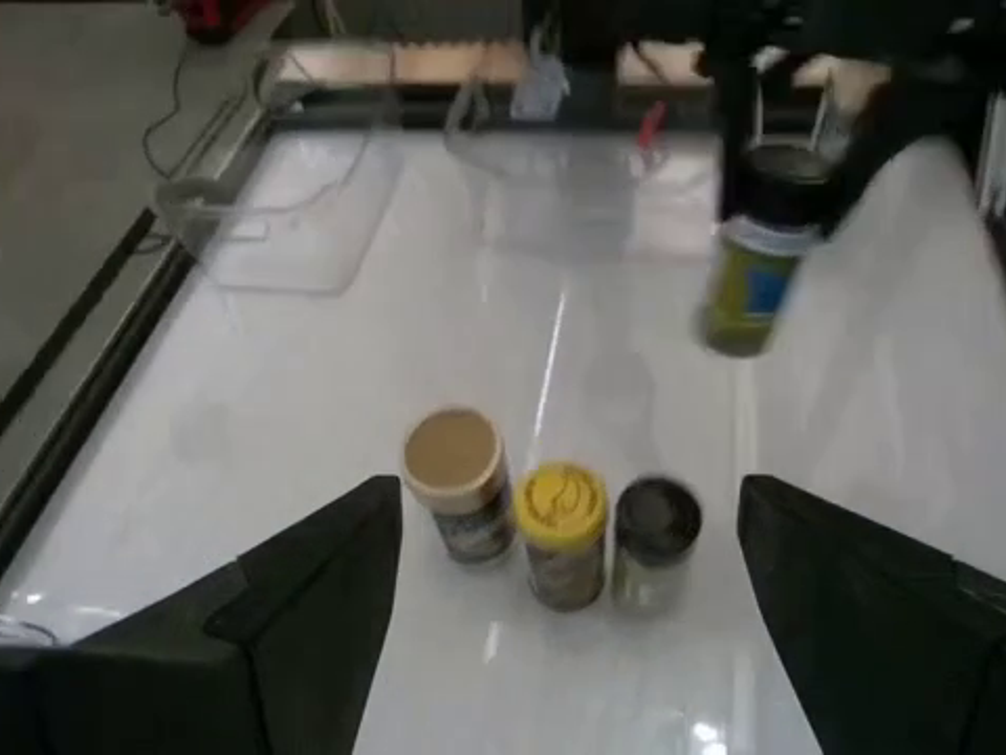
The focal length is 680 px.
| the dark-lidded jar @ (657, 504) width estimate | 4 cm |
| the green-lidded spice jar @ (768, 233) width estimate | 4 cm |
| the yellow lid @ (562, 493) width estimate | 5 cm |
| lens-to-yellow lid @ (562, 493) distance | 36 cm |
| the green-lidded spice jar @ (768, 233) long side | 11 cm |
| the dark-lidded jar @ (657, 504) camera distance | 35 cm |
